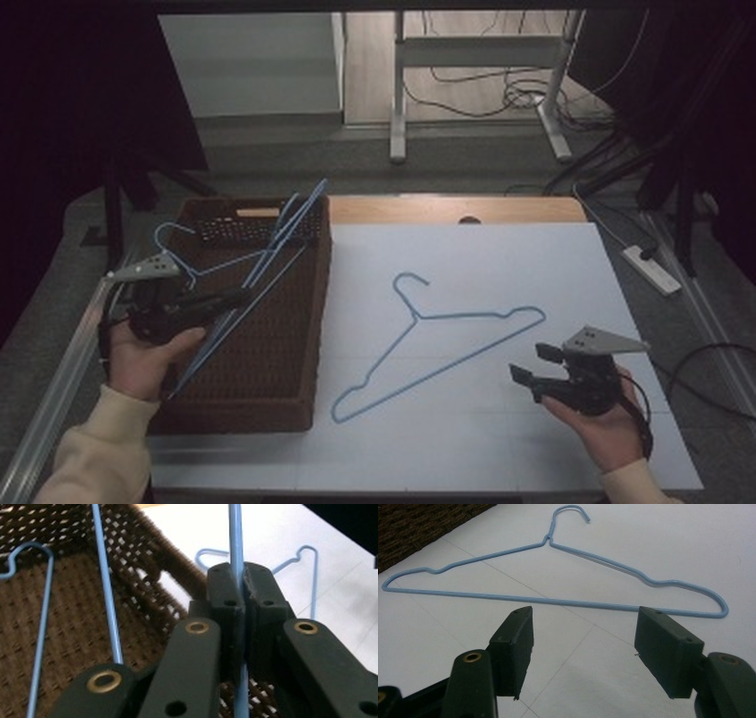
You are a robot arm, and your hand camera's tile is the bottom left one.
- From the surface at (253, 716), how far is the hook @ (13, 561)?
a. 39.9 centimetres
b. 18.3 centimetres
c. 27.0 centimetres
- c
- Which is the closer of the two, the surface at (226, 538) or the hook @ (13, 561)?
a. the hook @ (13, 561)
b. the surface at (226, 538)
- a
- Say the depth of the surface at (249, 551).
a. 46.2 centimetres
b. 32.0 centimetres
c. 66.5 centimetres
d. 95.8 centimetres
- a
